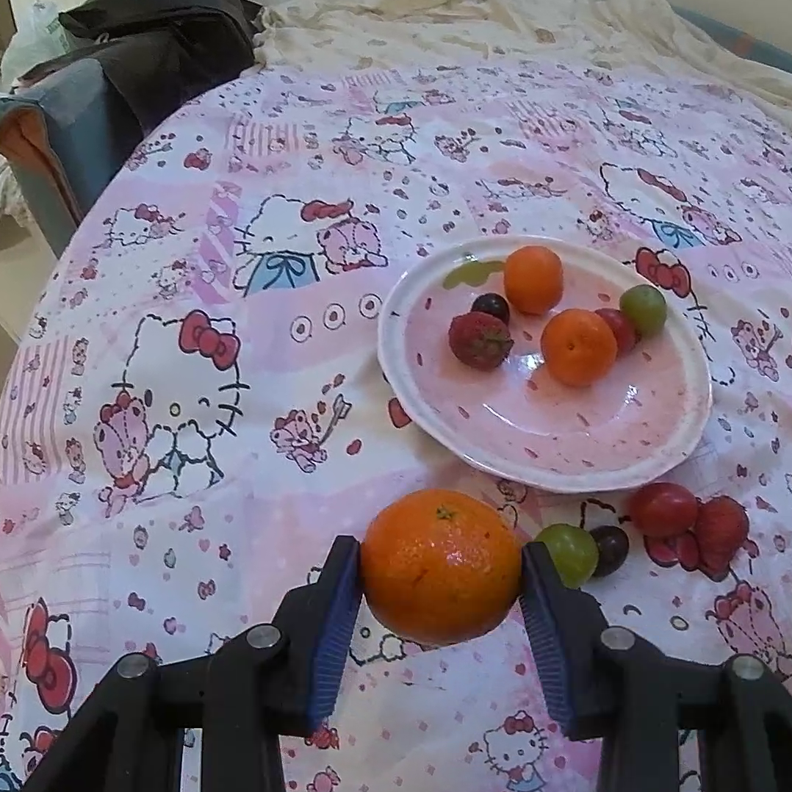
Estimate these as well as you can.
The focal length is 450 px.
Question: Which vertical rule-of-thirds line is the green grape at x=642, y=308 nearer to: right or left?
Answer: Right

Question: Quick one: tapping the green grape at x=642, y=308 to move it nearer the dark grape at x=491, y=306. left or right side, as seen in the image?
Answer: Right

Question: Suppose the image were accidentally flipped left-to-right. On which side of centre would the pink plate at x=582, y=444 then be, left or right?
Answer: Left

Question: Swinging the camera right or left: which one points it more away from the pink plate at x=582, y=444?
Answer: Left

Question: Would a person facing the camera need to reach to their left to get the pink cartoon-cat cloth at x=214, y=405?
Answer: No

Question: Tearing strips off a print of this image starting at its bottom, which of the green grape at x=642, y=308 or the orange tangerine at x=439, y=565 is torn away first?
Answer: The orange tangerine

